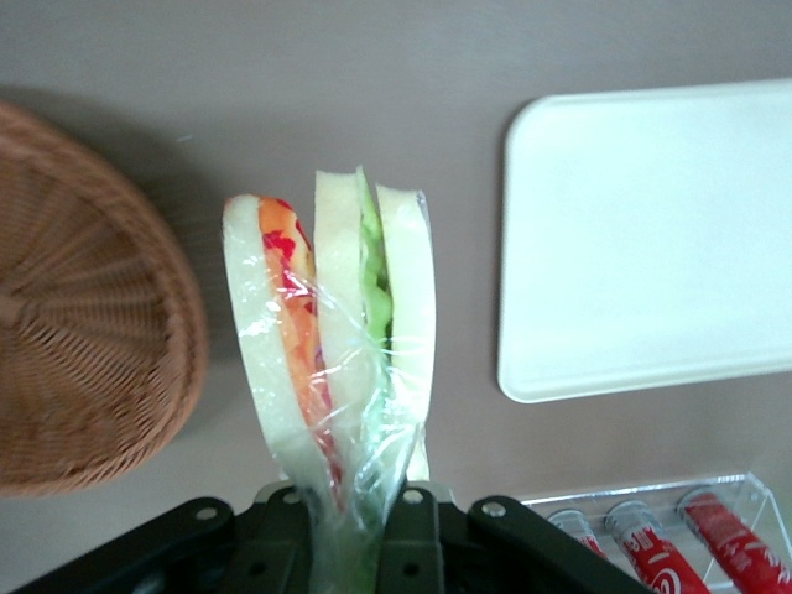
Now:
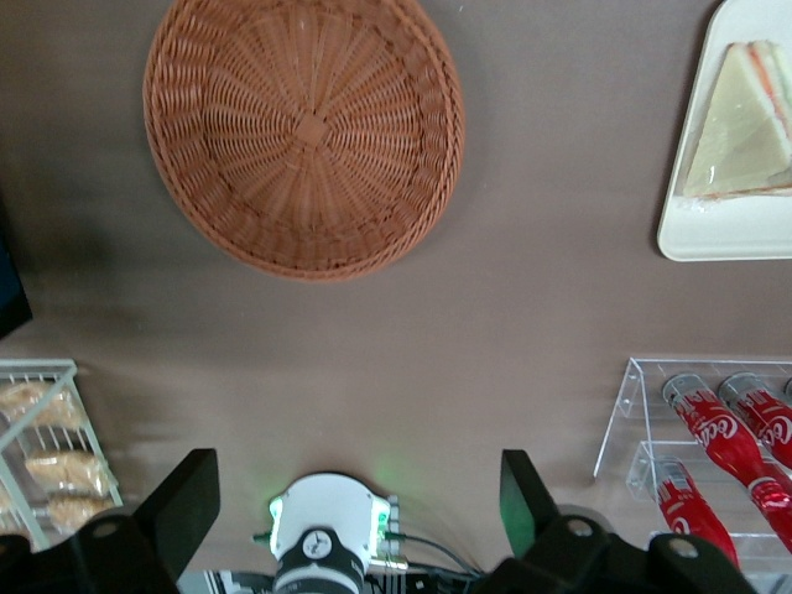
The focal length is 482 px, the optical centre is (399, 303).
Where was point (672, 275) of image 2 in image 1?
[527, 414]
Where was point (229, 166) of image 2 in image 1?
out of view
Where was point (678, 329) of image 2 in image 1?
[547, 467]
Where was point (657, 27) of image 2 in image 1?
[448, 146]
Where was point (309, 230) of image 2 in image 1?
[38, 422]
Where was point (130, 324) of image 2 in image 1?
out of view
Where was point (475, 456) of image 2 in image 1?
out of view
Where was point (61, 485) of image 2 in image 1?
out of view
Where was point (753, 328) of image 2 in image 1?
[629, 455]
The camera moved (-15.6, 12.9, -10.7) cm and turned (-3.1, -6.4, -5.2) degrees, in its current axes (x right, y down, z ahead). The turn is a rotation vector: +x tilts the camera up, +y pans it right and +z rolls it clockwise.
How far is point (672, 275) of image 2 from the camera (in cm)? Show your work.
In image 1: (527, 414)
Lens distortion: small
With the camera's turn undone = (527, 414) rotated by (3.1, 6.4, 5.2) degrees = (575, 404)
Disparity in y = 404 - 275 = 129 px
Pixels from centre = 404 - 303 = 101 px
Depth = (focal length * move down - pixels from centre * move ahead) / disparity = (482 * 12.9 - 101 * (-10.7)) / 129 = (6217.8 - (-1080.7)) / 129 = 7298.5 / 129 = 56.6 cm
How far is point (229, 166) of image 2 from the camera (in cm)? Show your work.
In image 1: out of view, so can't triangulate
Depth by eye: about 49.9 cm
